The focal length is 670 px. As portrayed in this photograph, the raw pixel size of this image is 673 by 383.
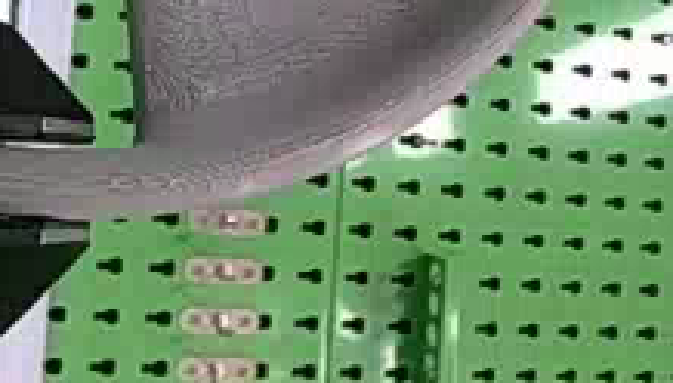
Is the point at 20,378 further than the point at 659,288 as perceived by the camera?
No

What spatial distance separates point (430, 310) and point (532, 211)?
0.559 feet

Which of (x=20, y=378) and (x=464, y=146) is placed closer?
(x=20, y=378)

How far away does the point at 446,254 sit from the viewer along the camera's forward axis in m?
0.73

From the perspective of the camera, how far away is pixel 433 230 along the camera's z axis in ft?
2.37

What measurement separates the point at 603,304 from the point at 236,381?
41.8 centimetres

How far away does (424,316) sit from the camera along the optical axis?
0.69 m

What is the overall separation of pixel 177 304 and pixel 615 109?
1.753 ft

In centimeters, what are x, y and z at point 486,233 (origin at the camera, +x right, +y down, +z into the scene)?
(16.5, 4.6, 73.1)

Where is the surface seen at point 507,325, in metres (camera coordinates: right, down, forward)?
(0.190, 0.148, 0.734)

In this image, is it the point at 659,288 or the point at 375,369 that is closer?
the point at 375,369

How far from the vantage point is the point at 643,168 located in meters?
0.77

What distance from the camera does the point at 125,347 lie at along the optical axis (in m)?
0.67

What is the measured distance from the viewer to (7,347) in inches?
21.00

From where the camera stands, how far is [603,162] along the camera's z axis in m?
0.76

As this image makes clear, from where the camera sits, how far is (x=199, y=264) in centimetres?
67.8

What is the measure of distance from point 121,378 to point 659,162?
2.105 feet
